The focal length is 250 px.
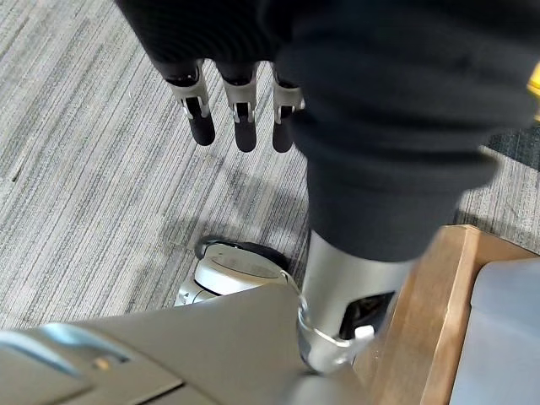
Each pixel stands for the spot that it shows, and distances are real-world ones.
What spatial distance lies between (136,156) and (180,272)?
0.265 metres

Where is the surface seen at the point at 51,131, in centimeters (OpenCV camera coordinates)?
(-48.0, -16.5, 53.9)

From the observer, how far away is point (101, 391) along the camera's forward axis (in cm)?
9.7

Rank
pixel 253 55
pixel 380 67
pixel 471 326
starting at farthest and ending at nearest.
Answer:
pixel 471 326
pixel 253 55
pixel 380 67

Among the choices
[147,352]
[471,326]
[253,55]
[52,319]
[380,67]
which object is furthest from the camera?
[52,319]

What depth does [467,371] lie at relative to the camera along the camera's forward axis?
33.4cm

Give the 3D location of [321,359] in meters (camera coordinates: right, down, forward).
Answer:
(0.016, 0.057, 0.097)

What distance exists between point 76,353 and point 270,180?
0.461 meters

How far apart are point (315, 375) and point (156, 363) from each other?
0.087 m

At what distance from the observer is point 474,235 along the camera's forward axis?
15.20 inches

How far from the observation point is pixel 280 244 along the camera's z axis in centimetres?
52.6

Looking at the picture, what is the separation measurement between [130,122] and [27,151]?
21.6cm

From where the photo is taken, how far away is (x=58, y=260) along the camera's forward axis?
507mm

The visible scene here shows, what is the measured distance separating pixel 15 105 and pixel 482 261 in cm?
92.5

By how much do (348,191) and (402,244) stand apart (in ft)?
0.069

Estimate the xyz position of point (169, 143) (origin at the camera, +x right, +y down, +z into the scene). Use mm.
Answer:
(-235, -144, 554)

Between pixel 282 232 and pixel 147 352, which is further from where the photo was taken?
pixel 282 232

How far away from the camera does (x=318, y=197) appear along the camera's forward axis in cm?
7.4

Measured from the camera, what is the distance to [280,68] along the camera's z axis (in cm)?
6.8

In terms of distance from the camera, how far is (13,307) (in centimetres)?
48.5

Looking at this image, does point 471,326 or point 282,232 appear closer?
point 471,326

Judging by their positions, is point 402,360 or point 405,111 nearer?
point 405,111

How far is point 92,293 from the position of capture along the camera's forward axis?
1.642 ft
